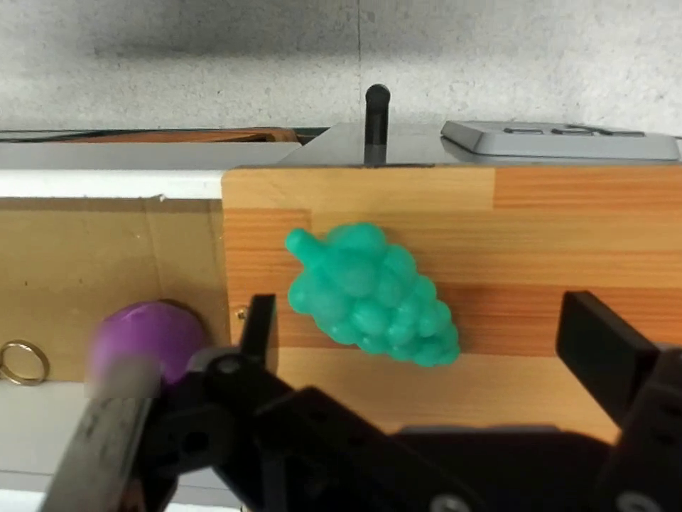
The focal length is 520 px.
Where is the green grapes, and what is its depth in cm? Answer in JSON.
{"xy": [380, 299], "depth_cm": 18.0}
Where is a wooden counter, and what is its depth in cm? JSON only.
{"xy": [583, 235], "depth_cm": 20.2}
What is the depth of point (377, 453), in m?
0.081
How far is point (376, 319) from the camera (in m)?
0.180
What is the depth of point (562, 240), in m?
0.204
